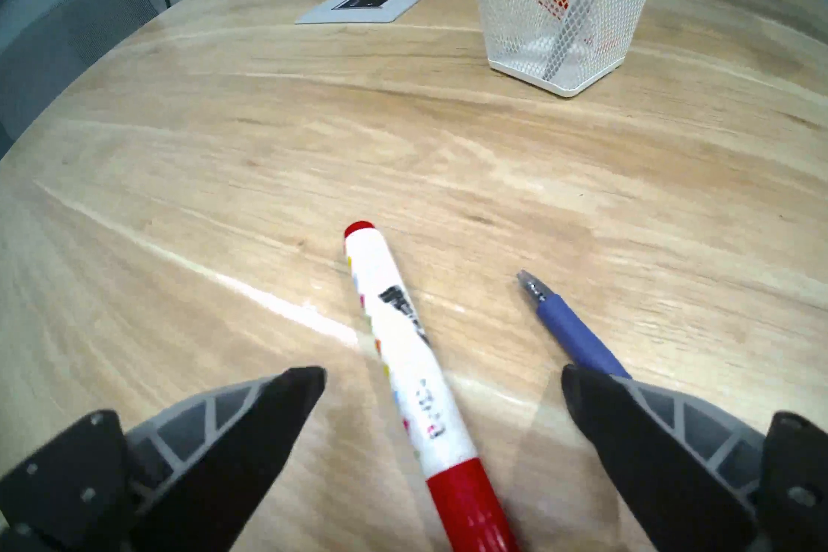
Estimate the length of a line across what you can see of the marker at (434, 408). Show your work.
Actual size ≈ 1.7 cm
Opposite edges: (402, 423), (454, 400)
Size in pixels = √((454 - 402)² + (423 - 400)²) = 57 px
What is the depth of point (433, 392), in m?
0.108
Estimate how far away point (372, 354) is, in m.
0.135
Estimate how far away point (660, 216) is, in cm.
15.5
